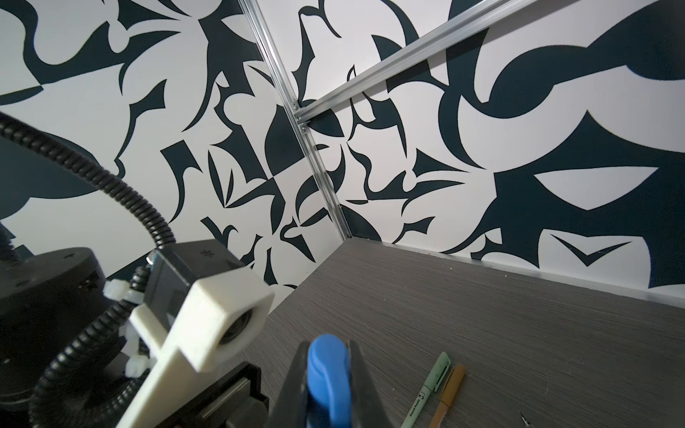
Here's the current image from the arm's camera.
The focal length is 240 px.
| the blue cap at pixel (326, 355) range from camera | 8.2 centimeters. |
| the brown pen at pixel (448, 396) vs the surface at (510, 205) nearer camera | The brown pen at pixel (448, 396). |
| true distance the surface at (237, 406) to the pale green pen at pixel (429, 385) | 31.9 centimeters. |
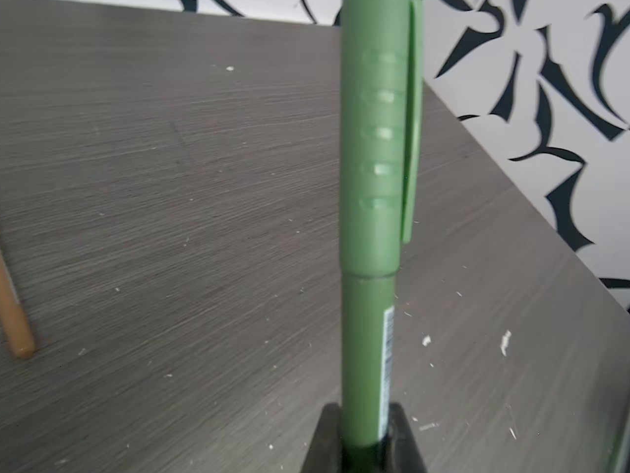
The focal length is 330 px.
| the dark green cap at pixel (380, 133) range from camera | 5.5 centimeters. |
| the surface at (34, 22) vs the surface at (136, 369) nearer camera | The surface at (136, 369). |
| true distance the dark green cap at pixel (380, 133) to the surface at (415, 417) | 28.6 centimeters. |
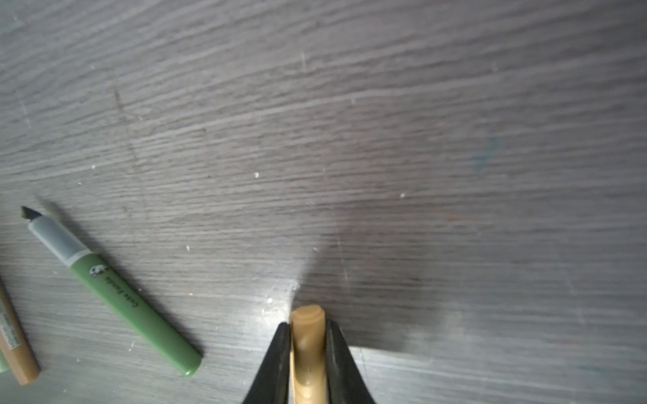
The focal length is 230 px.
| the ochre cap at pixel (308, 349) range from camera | 8.4 centimeters. |
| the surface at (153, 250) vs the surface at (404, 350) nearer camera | The surface at (404, 350). |
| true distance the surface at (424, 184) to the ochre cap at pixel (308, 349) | 6.9 centimeters. |
